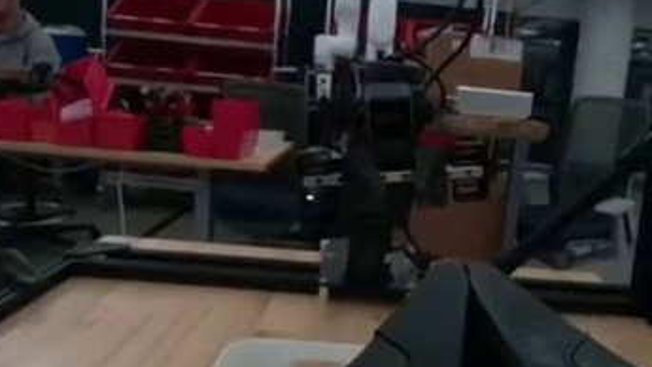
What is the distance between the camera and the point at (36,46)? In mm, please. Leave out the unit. 3052
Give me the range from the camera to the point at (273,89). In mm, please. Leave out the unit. 2916
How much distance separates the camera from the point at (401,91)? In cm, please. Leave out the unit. 58.3
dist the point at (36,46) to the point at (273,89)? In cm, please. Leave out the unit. 111.8
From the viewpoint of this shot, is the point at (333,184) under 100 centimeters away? yes
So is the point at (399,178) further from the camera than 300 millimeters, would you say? yes
